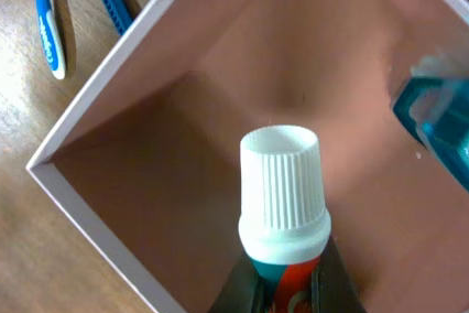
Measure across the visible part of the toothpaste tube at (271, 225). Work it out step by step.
Physical size ~ 2.0 cm
Edges: (239, 225), (330, 225)
Size in pixels = 330 - 239 = 91 px
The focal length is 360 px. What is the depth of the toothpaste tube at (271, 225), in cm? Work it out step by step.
Distance = focal length * physical size / size in pixels = 360 * 2.0 / 91 = 7.9 cm
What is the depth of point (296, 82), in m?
0.237
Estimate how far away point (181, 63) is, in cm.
23.6
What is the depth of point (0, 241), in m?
0.314
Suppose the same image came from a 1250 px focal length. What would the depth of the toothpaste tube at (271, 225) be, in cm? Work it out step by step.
Distance = focal length * physical size / size in pixels = 1250 * 2.0 / 91 = 27.5 cm
